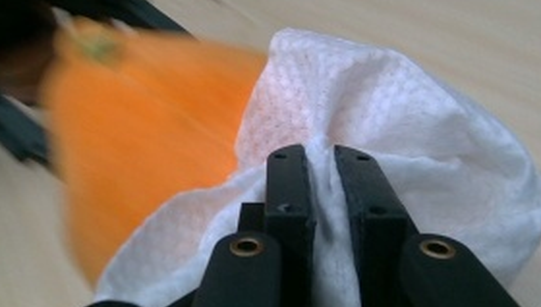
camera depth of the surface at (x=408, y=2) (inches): 11.6
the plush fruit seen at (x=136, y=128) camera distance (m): 0.133
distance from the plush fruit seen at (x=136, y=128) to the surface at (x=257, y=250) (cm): 7.9
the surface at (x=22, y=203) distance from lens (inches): 10.9
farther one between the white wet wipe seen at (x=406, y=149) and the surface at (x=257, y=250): white wet wipe seen at (x=406, y=149)
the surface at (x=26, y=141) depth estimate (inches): 5.5
